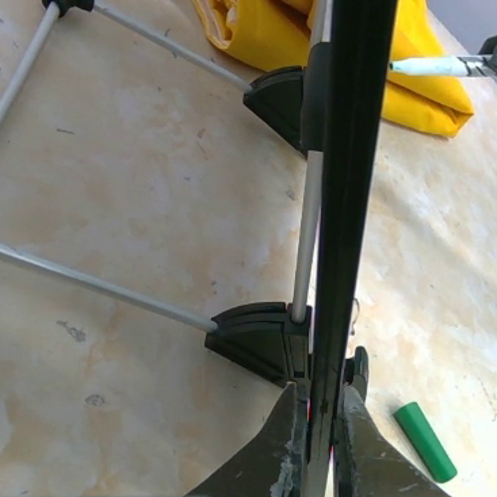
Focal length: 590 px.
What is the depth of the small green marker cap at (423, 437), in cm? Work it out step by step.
Physical span: about 4.1 cm
Edges: (403, 406), (449, 478)
Apparent span = sqrt((449 - 403)^2 + (478 - 406)^2) = 85 px
Depth = focal length * physical span / apparent span = 590 * 4.1 / 85 = 28.5 cm
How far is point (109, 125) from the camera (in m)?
0.250
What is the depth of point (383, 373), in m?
0.296
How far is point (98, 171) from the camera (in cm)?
23.5
